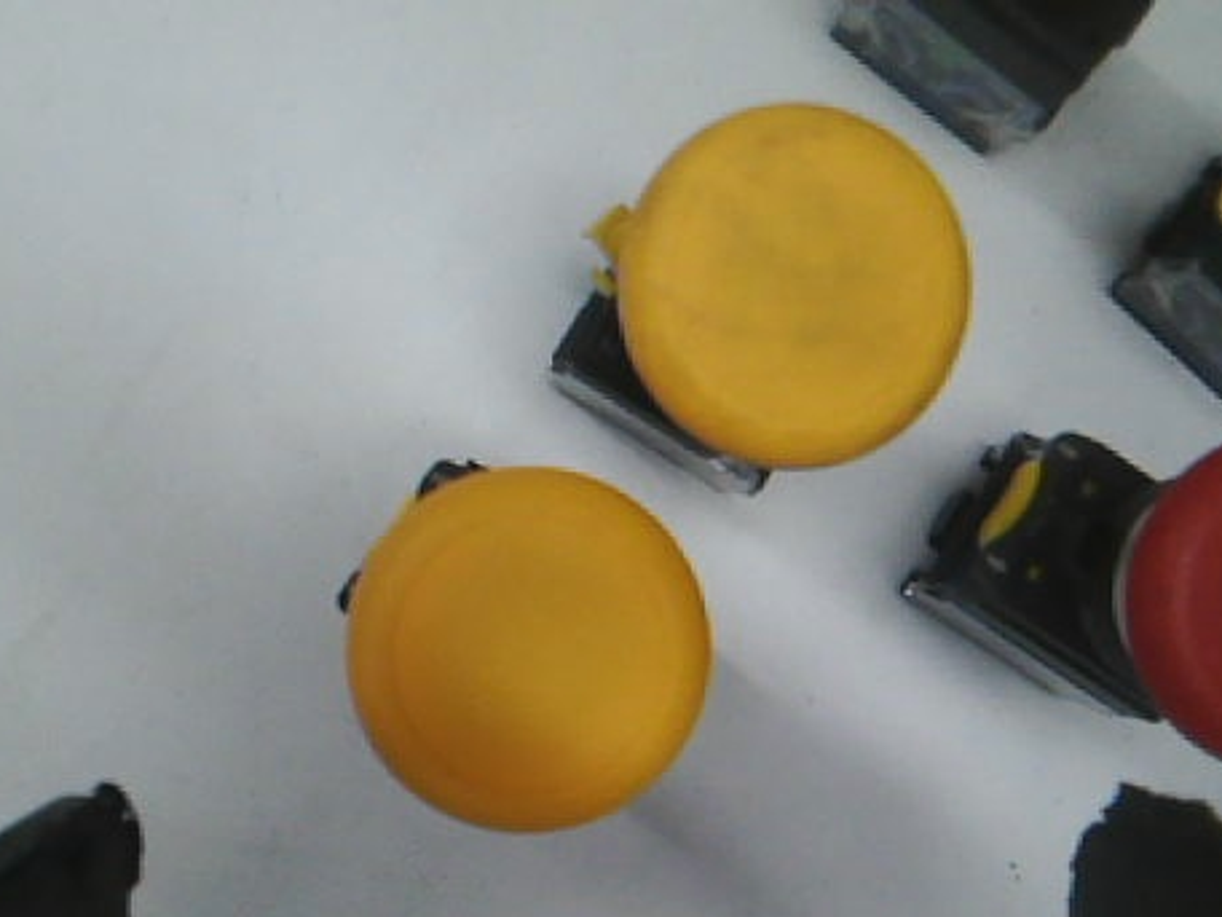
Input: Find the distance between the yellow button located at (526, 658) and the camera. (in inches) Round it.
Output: Its depth is about 5in.
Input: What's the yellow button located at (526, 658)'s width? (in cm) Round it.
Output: That'd be about 4cm.
